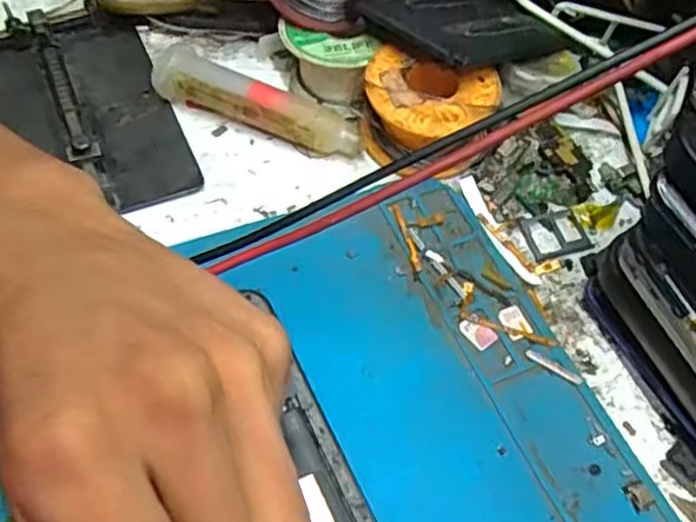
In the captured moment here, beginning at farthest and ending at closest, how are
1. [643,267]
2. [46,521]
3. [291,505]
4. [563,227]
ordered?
[563,227] → [643,267] → [291,505] → [46,521]

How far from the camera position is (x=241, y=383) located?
0.481 feet

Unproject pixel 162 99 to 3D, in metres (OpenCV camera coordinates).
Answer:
(-0.079, -0.069, 0.294)

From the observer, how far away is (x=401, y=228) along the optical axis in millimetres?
261

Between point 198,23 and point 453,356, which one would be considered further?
point 198,23

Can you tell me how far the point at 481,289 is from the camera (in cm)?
24.7

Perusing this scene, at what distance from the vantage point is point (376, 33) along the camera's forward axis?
0.956 feet

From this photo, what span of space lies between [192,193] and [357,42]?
0.303ft

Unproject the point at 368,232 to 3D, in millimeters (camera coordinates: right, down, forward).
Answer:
(8, -11, 258)

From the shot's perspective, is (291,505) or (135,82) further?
(135,82)

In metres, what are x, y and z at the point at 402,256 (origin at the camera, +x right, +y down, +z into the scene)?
(0.021, -0.001, 0.254)

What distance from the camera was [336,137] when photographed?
276 mm

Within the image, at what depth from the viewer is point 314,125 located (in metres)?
0.27

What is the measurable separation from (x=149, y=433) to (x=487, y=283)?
15.2 cm

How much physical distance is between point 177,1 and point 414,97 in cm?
13.1

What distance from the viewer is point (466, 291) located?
24.6cm

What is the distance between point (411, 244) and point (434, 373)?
53mm

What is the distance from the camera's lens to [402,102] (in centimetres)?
26.2

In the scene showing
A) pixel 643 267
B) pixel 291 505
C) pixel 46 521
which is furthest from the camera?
pixel 643 267

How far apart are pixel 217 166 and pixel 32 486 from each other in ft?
0.59

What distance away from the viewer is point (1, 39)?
0.31 meters

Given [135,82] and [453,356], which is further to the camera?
[135,82]

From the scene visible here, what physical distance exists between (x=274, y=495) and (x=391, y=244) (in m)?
0.13
